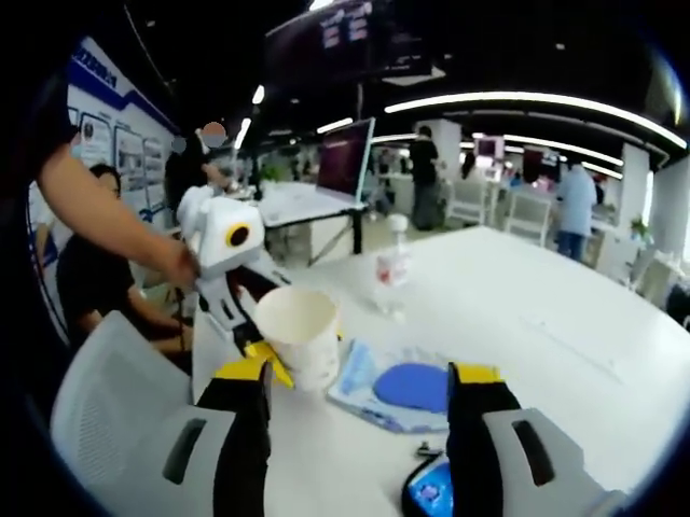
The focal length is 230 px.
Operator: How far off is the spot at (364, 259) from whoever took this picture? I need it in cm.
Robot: Approx. 64.2 cm.
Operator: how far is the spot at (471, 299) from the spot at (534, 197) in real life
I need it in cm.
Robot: Approx. 213.9 cm.
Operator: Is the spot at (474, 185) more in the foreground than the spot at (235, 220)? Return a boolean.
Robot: False
